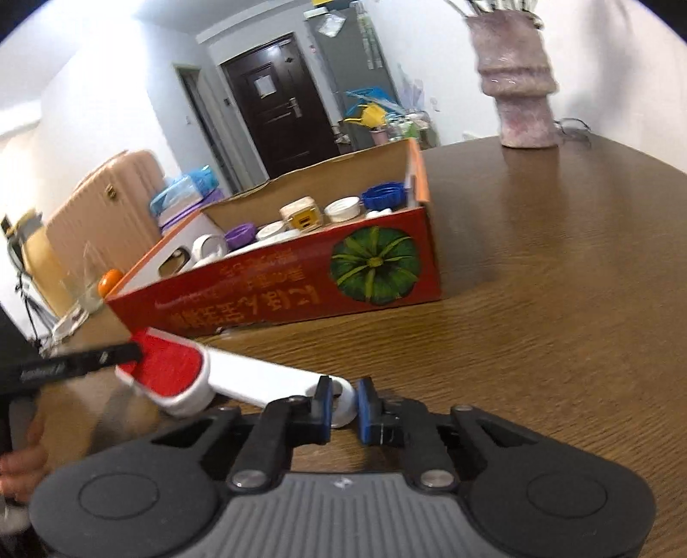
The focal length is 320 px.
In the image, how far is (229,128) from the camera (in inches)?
141.32

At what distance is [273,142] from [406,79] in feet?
9.562

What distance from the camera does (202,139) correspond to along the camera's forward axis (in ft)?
9.340

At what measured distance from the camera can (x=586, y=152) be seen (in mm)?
350

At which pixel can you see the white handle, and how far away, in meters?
(262, 380), 0.179 meters

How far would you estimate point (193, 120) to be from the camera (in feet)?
8.820

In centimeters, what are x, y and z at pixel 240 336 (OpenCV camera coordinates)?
(-9.0, 2.2, 26.0)

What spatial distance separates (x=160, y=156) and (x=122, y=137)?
18.78 inches

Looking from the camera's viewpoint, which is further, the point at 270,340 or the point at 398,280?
the point at 270,340

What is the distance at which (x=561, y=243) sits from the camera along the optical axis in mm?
216

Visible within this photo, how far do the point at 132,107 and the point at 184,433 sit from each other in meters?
3.157

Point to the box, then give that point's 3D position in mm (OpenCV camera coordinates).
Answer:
[301, 283], at (-31, -18, 218)

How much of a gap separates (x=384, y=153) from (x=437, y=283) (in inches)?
9.04

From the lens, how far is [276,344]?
23.7cm

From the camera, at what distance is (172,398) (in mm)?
188

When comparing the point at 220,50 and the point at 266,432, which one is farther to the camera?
the point at 220,50

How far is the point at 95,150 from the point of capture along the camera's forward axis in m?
2.059

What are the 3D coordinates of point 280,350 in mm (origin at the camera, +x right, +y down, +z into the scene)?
(-49, 29, 231)

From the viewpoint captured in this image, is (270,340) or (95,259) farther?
(95,259)
